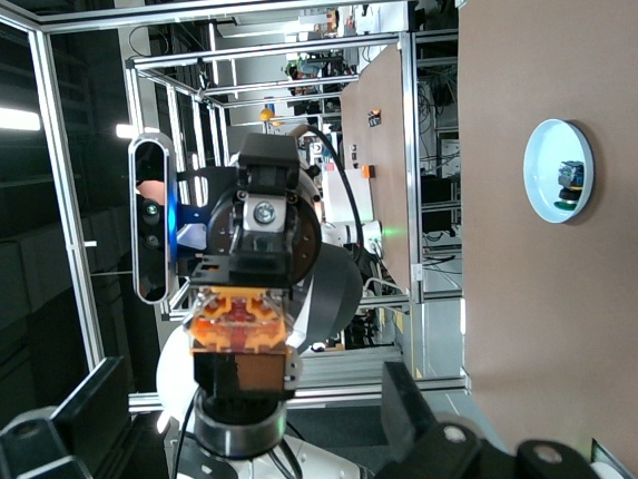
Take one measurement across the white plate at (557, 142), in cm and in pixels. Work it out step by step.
Physical size ≈ 17.9 cm
Edges: (558, 119), (558, 222)
Size in the image = 222 − 119 = 103 px
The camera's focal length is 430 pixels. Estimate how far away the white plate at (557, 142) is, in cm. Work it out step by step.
Depth = focal length × physical size / size in the image = 430 × 17.9 / 103 = 74.7 cm
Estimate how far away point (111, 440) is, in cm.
13.5
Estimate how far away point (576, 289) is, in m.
0.75
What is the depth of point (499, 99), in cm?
97.9
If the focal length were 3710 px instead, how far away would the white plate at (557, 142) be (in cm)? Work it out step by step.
Depth = focal length × physical size / size in the image = 3710 × 17.9 / 103 = 644.7 cm
